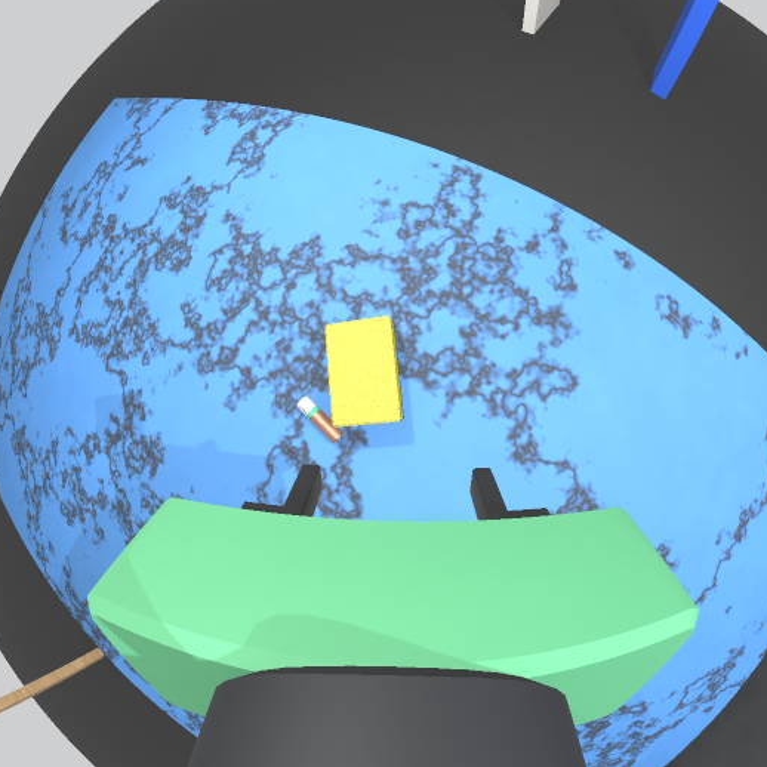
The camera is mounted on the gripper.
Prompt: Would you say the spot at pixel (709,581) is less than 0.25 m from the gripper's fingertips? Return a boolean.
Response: false

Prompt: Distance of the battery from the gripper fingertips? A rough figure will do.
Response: about 0.18 m

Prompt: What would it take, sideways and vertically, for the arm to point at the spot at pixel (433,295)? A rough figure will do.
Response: 0.03 m right and 0.06 m up

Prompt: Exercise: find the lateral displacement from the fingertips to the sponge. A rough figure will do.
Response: 0.03 m left

